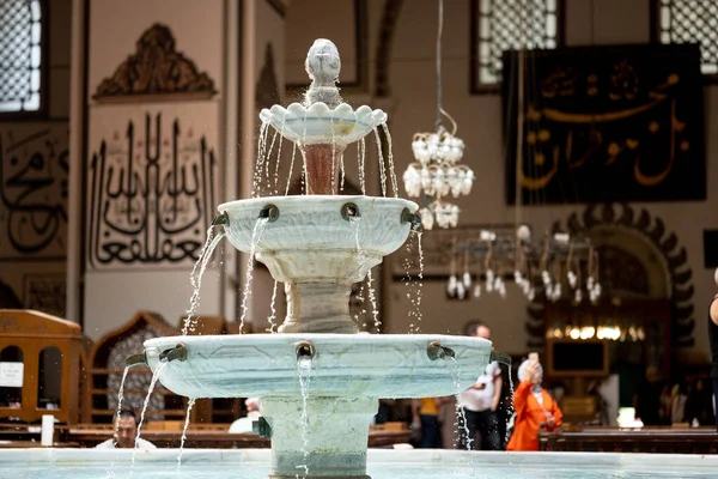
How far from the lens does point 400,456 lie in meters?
7.46

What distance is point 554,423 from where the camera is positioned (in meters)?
10.1

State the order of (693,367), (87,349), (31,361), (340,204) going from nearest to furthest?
(340,204) < (31,361) < (87,349) < (693,367)

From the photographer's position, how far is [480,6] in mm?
20063

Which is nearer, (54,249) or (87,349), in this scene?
(87,349)

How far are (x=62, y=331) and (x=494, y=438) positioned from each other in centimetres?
242

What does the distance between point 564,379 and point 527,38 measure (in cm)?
344

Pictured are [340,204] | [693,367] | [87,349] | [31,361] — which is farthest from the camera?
[693,367]

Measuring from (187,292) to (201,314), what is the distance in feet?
1.00

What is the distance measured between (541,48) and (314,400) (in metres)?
14.5

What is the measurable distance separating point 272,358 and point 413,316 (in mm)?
14994

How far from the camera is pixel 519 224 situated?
1951cm

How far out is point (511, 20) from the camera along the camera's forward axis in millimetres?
20030

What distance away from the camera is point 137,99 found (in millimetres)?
14720

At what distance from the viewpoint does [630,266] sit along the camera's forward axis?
19398 mm

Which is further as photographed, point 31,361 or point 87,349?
point 87,349

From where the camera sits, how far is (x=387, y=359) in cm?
485

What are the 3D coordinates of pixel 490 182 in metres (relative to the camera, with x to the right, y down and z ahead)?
(1.28, -0.55, 19.73)

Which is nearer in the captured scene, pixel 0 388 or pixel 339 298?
pixel 339 298

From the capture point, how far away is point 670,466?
6869 mm

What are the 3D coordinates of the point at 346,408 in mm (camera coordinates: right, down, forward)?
(-33, 441, 5269)

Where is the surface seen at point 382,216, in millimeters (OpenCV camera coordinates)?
(62, -62, 5365)

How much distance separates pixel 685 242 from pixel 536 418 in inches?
375
